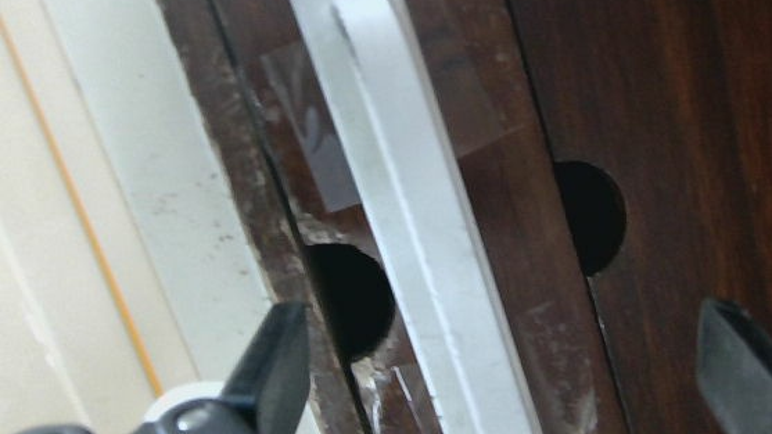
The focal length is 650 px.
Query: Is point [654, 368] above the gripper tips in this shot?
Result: No.
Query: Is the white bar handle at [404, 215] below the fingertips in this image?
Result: No.
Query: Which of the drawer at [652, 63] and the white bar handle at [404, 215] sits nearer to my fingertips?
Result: The white bar handle is nearest.
